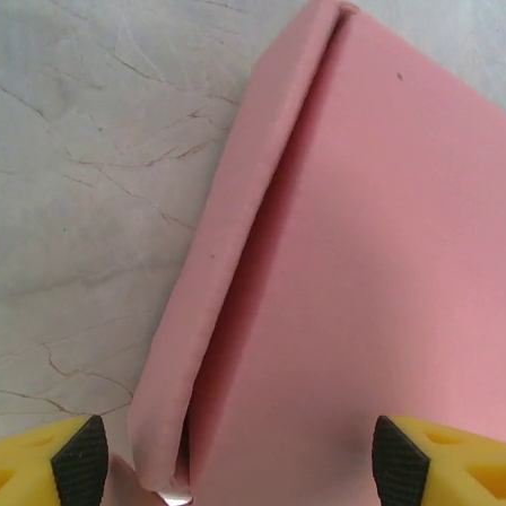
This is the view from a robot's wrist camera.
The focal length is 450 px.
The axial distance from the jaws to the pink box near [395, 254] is 2.6 cm.
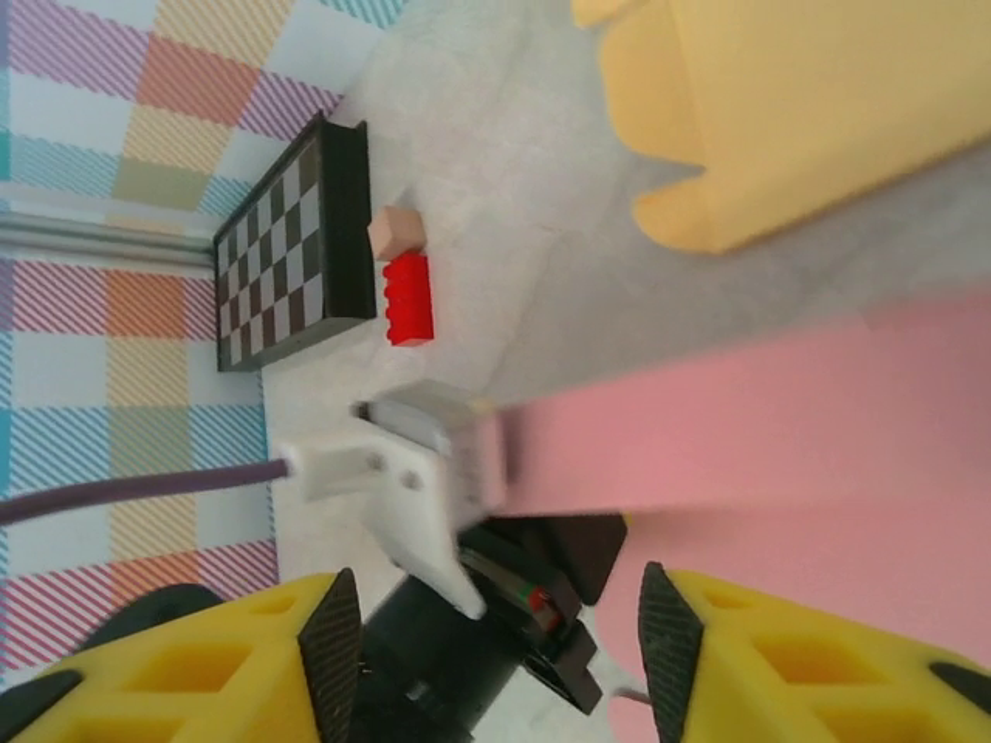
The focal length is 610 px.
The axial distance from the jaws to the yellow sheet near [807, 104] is 19.0 cm.
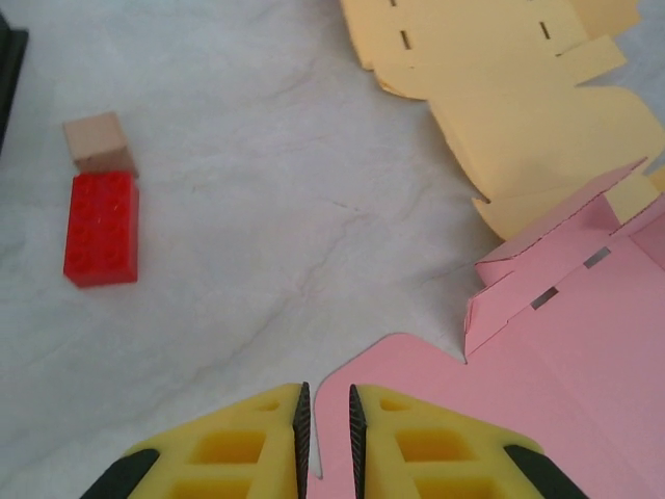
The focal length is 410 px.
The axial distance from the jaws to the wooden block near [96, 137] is 17.2 cm.
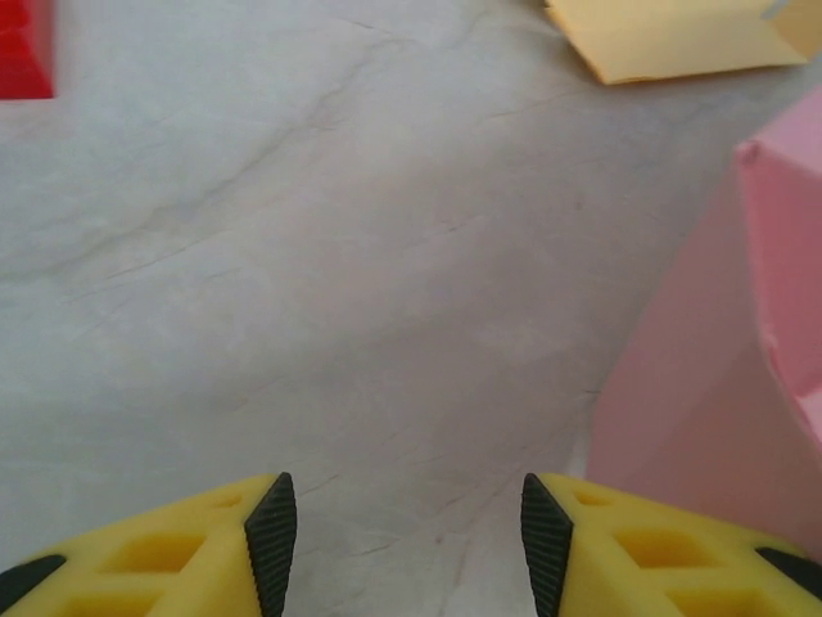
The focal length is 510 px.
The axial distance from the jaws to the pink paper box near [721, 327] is 1.0 cm.
